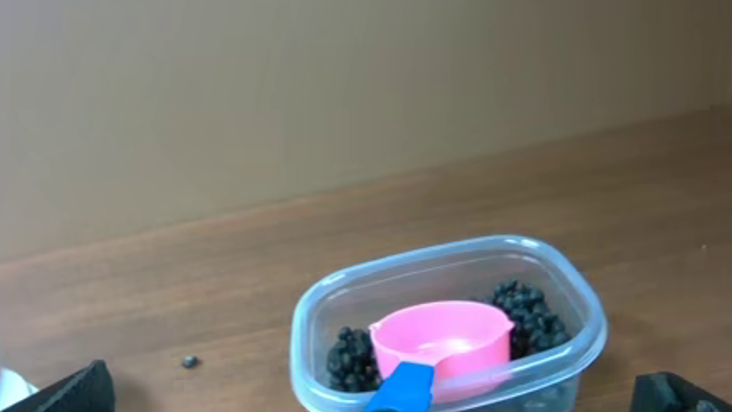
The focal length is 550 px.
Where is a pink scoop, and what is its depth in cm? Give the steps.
Pixel: (447, 335)
Edge pixels: (374, 354), (511, 324)
Size in pixels = √((511 − 374)² + (354 − 324)²) = 140 px
True size ≈ 7.4 cm
Distance = focal length × true size / size in pixels = 550 × 7.4 / 140 = 29.1 cm
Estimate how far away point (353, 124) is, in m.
0.610
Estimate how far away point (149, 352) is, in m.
0.425
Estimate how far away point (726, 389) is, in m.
0.301
